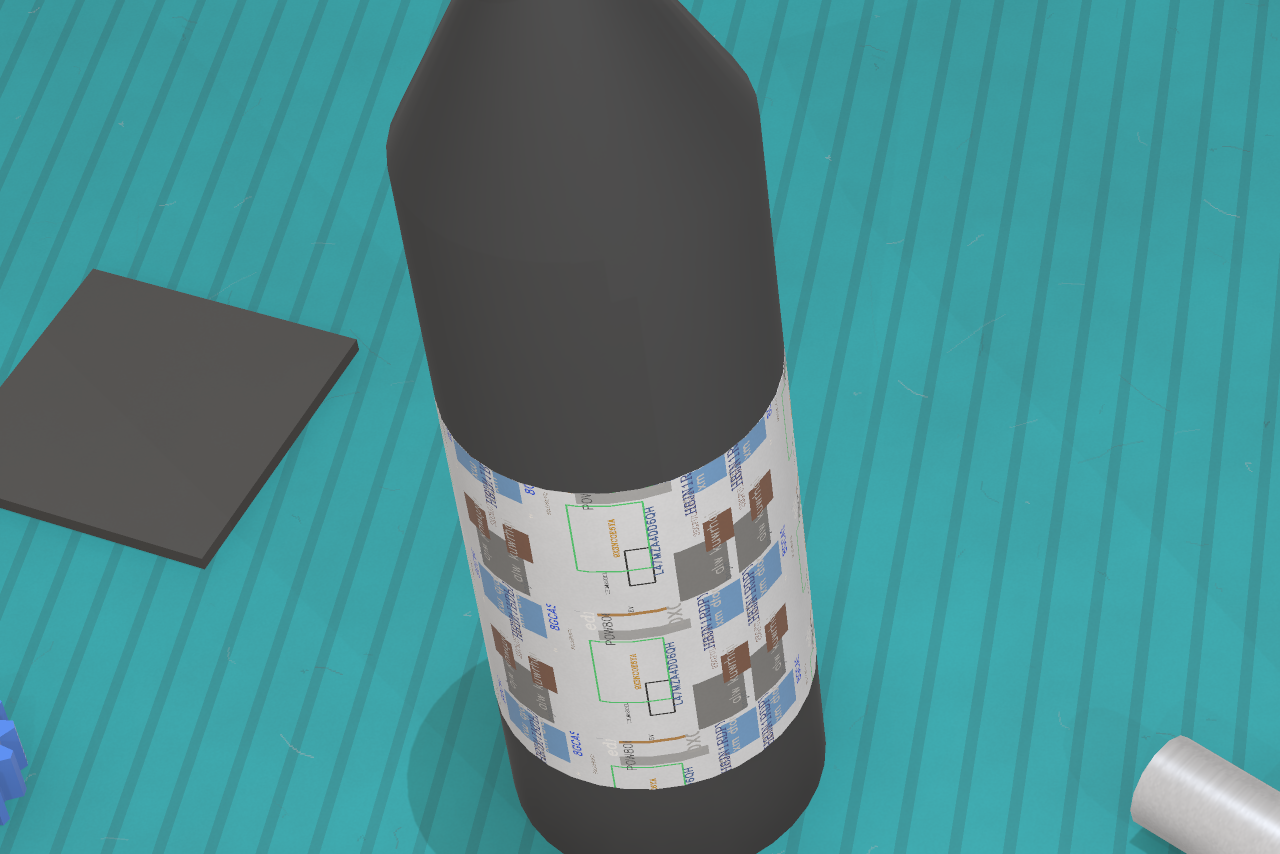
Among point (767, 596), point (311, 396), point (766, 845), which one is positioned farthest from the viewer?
point (311, 396)

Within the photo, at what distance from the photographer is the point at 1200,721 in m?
1.002

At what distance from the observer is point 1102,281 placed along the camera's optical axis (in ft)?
3.693

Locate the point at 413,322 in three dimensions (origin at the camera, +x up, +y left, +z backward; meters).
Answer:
(0.033, 0.072, -1.145)

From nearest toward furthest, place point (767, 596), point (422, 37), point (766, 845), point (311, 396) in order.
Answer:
1. point (767, 596)
2. point (766, 845)
3. point (311, 396)
4. point (422, 37)

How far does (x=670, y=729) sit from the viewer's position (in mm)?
937

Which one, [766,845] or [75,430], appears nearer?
[766,845]

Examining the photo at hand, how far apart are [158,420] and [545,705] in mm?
228

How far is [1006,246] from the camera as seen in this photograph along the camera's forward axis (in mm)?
1141

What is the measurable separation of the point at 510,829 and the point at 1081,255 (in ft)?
0.901

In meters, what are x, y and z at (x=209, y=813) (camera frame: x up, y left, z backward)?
(-0.108, 0.121, -1.016)

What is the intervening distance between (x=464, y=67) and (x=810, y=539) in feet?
0.950

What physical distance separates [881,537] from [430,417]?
5.89 inches

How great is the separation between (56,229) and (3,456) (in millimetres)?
107

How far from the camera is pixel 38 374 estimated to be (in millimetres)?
1139

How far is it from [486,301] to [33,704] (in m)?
0.281

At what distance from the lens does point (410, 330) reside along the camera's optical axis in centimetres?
114.2

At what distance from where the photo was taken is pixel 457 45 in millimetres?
814

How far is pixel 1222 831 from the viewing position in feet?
3.110

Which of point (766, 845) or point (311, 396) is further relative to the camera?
point (311, 396)

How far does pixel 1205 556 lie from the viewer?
41.09 inches

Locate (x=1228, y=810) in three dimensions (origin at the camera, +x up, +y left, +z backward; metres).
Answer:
(-0.100, -0.154, -0.949)
